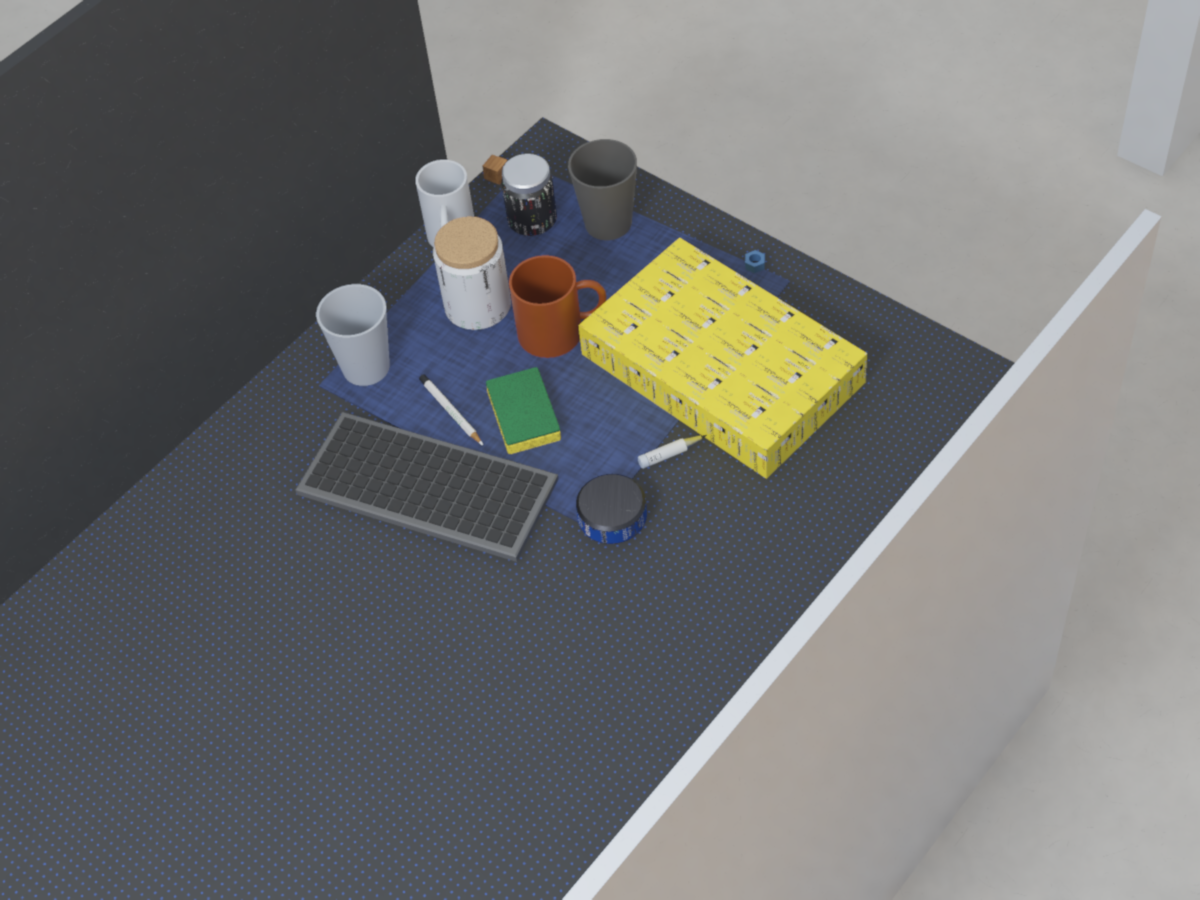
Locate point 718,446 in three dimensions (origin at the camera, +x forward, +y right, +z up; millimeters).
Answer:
(2393, 148, 4)

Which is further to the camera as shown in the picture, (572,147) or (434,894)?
(572,147)

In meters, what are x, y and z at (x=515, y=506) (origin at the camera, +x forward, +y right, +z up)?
(2.339, -0.103, -0.069)

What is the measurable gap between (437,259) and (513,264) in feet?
0.55

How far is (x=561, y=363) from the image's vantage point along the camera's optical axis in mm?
2488

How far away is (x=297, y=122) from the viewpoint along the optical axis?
271.3 cm

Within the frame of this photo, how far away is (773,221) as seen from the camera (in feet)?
11.73

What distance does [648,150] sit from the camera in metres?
3.71

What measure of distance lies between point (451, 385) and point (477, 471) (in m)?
0.16

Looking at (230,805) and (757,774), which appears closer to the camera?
(757,774)

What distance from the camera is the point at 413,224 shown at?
10.067ft

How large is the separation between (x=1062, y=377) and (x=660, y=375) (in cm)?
51.7

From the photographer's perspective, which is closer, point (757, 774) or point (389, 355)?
point (757, 774)

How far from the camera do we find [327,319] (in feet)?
8.03

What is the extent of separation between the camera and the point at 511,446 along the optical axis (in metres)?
2.39

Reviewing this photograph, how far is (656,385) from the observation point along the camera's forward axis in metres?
2.40

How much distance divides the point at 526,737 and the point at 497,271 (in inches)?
24.87
